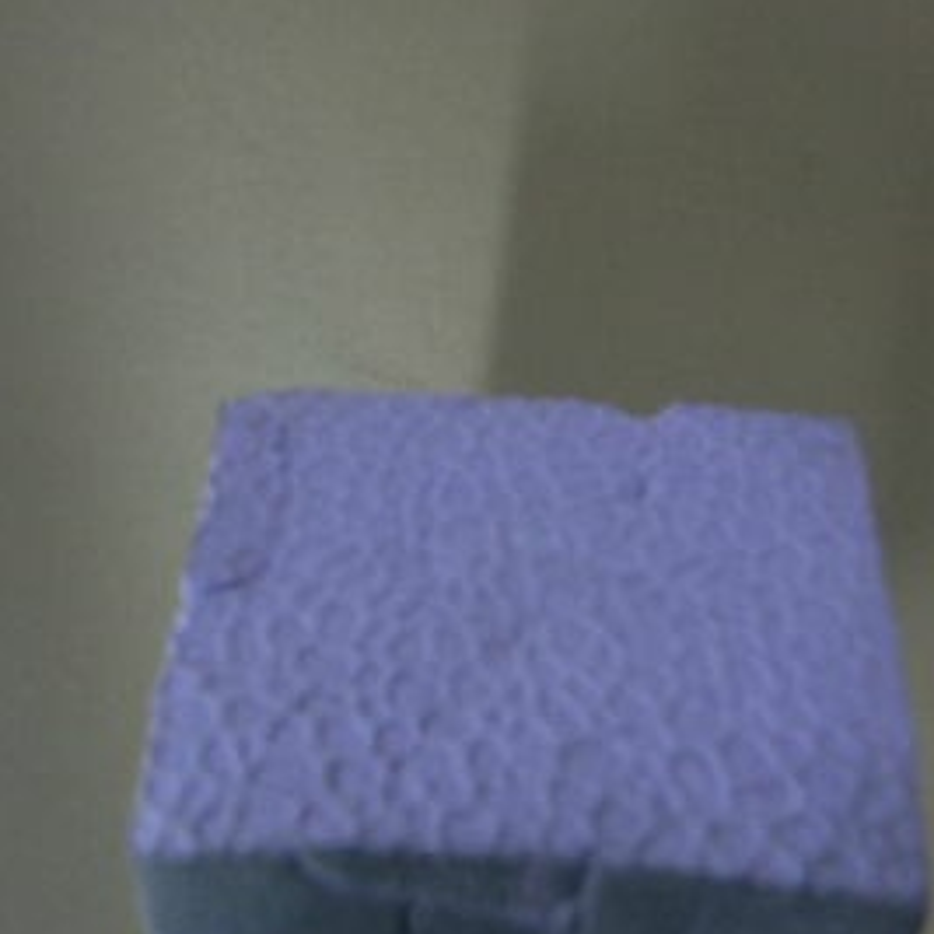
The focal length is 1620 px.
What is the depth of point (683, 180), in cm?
20.5
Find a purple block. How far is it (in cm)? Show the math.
Position in the image: (529, 823)
Edges: (134, 834), (918, 834)
Apparent size = 918 - 134 = 784 px
True size ≈ 5.7 cm
Depth = focal length * true size / apparent size = 1620 * 5.7 / 784 = 11.8 cm
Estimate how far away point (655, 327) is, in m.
0.211
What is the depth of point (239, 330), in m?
0.220
